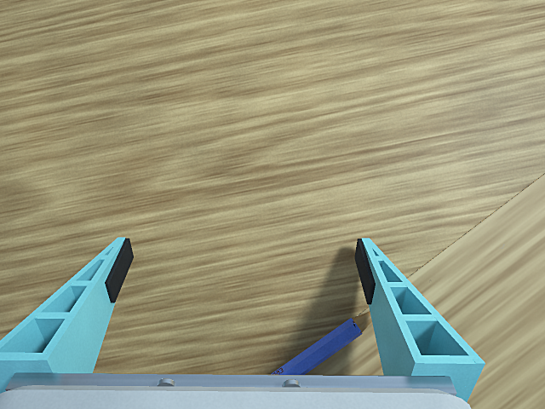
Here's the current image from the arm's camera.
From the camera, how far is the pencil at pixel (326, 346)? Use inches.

about 6.8 inches

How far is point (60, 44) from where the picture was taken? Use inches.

about 8.0 inches

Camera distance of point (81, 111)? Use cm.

about 19.9 centimetres

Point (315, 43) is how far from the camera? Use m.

about 0.201 metres

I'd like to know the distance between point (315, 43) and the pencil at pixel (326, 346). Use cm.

about 14.2 centimetres

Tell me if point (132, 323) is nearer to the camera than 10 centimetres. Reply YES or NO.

NO

